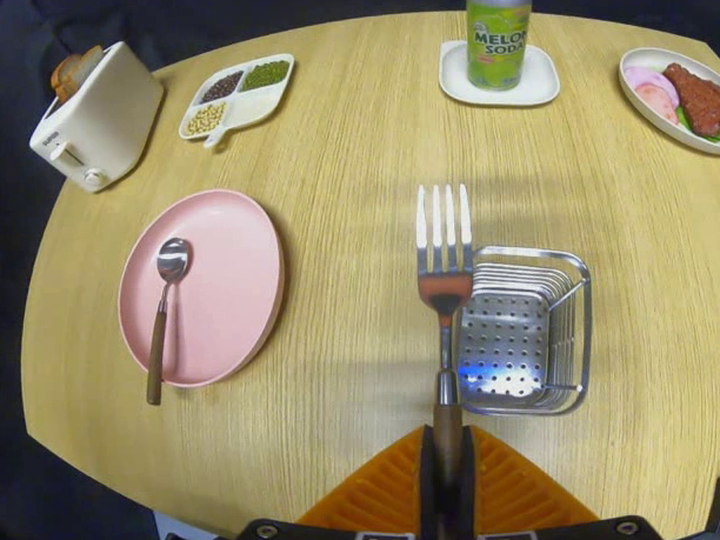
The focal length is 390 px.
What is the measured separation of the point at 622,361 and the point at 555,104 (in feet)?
1.11

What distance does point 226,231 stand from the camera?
39.1cm

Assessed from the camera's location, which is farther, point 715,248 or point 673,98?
point 673,98

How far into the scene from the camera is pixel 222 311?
361mm

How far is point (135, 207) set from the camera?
467 mm

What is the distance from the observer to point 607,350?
0.868ft

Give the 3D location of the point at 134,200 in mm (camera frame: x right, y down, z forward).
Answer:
(-328, -110, 475)

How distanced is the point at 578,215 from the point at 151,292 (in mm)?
452

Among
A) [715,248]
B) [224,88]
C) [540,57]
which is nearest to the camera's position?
[715,248]

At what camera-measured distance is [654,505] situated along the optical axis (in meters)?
0.20

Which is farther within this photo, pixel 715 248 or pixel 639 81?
pixel 639 81

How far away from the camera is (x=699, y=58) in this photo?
0.36 meters

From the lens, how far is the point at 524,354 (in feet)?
0.92

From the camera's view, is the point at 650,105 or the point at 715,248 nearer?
the point at 715,248

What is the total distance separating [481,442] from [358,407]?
0.20 meters

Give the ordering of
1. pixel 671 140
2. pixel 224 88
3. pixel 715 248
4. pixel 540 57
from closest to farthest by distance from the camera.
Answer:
1. pixel 715 248
2. pixel 671 140
3. pixel 540 57
4. pixel 224 88

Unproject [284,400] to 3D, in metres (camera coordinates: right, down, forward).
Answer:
(-0.072, 0.130, 0.321)

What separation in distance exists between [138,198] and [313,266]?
318 millimetres

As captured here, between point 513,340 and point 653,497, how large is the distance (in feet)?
0.71

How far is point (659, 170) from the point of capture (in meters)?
0.31

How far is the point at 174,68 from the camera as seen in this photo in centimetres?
63.6

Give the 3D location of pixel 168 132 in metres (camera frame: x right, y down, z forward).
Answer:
(-0.313, -0.240, 0.518)
